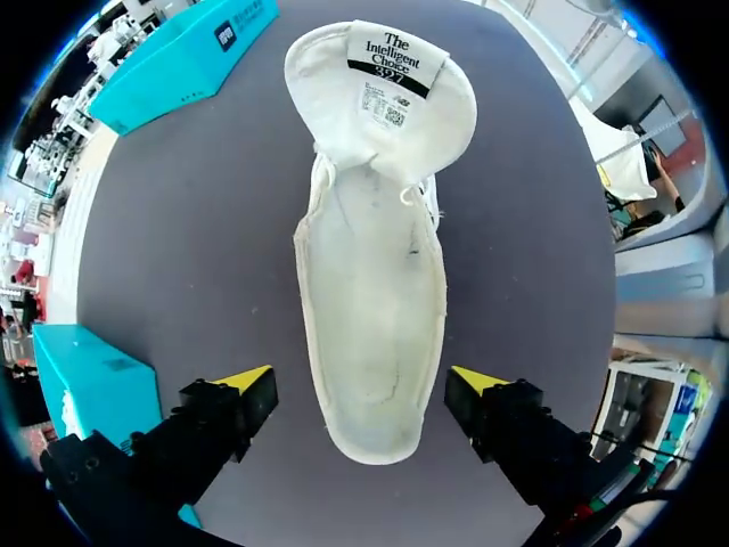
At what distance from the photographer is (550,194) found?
0.736ft

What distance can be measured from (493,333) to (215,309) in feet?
0.920

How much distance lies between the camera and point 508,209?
0.222 meters

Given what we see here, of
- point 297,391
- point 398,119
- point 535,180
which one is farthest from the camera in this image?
point 535,180

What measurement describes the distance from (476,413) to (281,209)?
227 mm

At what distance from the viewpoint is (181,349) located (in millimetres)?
208

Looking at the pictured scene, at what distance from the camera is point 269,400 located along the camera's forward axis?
0.093 metres

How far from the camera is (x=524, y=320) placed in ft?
0.689

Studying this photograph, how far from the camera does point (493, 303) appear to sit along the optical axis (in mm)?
212

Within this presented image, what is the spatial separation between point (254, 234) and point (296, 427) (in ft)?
0.649

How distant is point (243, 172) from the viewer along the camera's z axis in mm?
227

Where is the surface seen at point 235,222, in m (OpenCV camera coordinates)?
(-0.132, -0.059, 0.221)

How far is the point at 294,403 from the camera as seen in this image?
0.204 meters

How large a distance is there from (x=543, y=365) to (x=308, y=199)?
31.5 cm

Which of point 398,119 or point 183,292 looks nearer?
point 398,119

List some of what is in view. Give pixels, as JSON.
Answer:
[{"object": "shoe", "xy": [370, 309]}]

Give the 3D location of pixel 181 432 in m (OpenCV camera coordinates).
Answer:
(-0.050, 0.042, 0.042)
